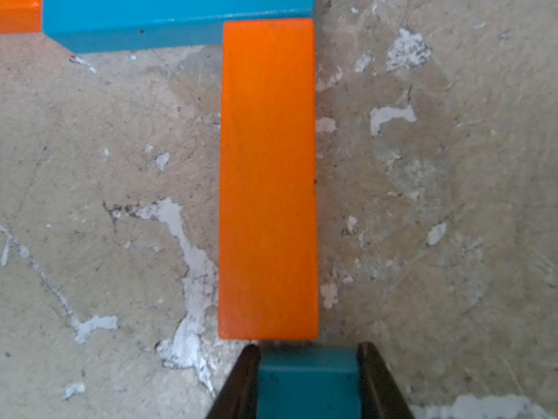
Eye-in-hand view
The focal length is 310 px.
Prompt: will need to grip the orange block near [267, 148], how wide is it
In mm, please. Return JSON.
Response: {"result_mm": 28}

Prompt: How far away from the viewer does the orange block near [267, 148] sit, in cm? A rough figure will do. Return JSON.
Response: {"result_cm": 9}

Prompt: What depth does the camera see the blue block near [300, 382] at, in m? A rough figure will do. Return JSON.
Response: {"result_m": 0.08}

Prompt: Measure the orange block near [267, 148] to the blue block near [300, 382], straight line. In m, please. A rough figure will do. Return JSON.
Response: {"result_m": 0.06}

